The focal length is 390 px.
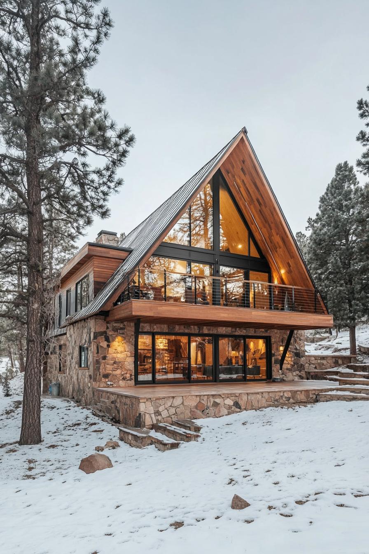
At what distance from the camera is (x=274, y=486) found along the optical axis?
15.0 ft

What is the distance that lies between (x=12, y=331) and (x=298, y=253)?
22.2 meters

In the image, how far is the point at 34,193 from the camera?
9.16m

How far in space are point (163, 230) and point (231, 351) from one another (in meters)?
5.37

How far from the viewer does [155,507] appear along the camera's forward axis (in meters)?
4.54

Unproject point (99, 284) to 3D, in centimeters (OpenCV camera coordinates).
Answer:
(-282, 25, 1298)

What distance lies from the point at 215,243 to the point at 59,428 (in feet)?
25.2

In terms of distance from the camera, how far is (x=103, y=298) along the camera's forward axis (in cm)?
1152

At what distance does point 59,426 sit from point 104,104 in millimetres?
8074

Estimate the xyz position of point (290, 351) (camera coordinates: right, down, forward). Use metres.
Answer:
(4.07, 2.87, 14.93)

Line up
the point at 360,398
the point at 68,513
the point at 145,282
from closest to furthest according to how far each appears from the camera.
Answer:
1. the point at 68,513
2. the point at 360,398
3. the point at 145,282

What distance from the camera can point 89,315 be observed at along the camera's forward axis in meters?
11.7

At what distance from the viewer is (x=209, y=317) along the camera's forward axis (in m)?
11.3

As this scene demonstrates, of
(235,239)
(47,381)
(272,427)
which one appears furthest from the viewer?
(47,381)

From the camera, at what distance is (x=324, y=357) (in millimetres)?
16266

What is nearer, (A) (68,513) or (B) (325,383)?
(A) (68,513)

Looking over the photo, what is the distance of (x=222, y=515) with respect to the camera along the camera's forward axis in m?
4.02

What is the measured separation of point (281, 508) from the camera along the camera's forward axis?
12.9 ft

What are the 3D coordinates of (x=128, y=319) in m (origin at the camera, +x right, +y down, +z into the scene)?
(-1.62, 1.22, 11.23)

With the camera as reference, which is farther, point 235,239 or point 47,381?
point 47,381

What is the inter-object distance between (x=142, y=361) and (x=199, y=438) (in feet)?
16.6

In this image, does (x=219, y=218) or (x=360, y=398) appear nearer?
(x=360, y=398)

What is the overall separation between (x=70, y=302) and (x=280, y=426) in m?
11.0
